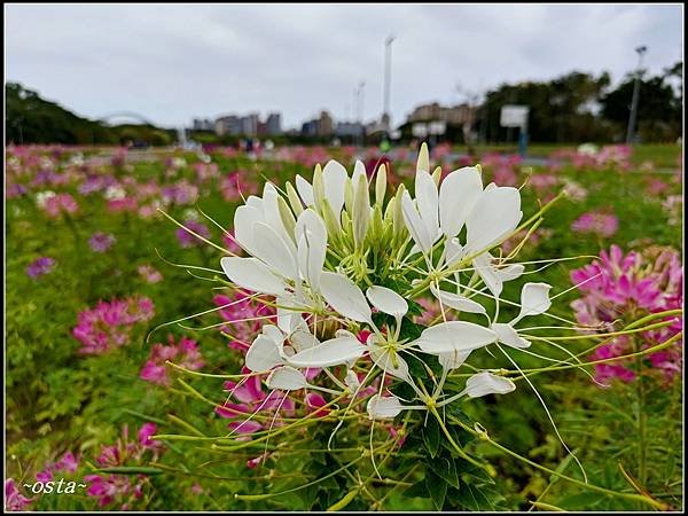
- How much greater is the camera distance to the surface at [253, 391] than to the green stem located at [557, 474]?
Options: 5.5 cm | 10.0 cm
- 10.0 cm
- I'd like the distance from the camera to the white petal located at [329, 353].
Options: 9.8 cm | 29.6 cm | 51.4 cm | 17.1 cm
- 29.6 cm
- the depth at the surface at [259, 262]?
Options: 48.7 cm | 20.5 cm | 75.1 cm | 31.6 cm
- 31.6 cm
